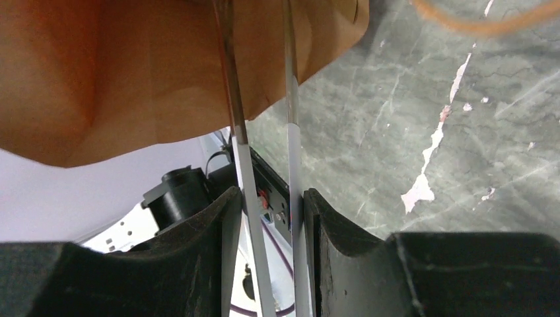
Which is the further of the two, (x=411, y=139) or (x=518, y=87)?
(x=411, y=139)

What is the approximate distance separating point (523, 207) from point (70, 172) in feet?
2.273

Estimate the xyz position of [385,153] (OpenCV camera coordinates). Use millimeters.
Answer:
(70, -3, 198)

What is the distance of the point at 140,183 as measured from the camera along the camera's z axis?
0.657 meters

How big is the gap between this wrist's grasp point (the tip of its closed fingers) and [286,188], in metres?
0.224

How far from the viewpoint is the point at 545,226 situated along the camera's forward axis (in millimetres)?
131

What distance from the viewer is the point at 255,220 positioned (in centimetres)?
14.0

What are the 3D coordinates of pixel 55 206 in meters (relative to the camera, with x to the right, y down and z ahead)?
(-0.464, 0.099, 0.571)

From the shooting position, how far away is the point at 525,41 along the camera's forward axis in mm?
110

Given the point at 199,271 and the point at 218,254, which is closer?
the point at 199,271

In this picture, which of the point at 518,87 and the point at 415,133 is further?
the point at 415,133

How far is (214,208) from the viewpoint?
0.110 metres

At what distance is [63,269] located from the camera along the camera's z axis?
0.110 ft

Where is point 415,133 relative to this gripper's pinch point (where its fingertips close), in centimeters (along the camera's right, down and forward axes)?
(8.4, -3.3, 2.2)

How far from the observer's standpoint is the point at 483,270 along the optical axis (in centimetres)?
3.2

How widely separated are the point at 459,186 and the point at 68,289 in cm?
17.7

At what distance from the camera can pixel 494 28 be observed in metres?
0.117

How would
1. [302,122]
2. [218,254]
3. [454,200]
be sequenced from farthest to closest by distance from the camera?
[302,122]
[454,200]
[218,254]

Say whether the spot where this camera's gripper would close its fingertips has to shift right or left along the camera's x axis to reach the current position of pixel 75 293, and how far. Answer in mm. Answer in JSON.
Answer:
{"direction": "left", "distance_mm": 21}

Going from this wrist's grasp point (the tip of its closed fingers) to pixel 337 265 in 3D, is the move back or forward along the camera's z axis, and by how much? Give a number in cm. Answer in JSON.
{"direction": "back", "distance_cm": 9.1}

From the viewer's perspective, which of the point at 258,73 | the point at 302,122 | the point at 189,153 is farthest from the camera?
the point at 189,153

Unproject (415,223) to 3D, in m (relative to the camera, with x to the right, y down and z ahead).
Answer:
(0.092, 0.047, 0.201)

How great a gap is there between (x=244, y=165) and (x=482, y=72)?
11.9 centimetres

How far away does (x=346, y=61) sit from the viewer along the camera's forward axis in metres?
0.195

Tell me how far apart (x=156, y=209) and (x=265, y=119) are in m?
0.183
